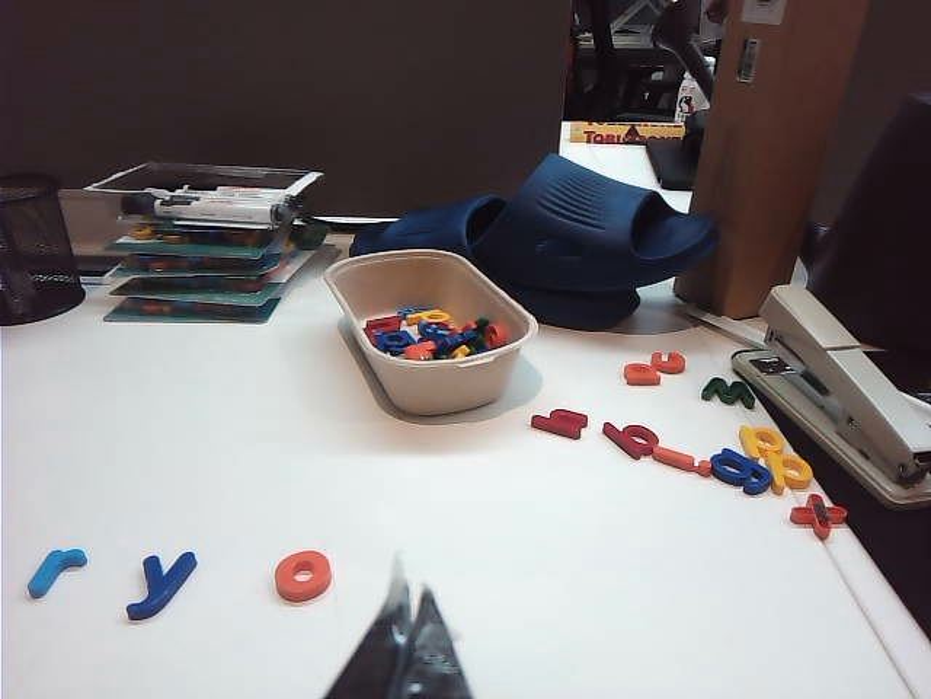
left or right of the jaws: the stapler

Horizontally, the stapler is offset from the gripper to the right.

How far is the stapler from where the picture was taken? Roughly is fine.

The stapler lies at roughly 41 cm from the camera.

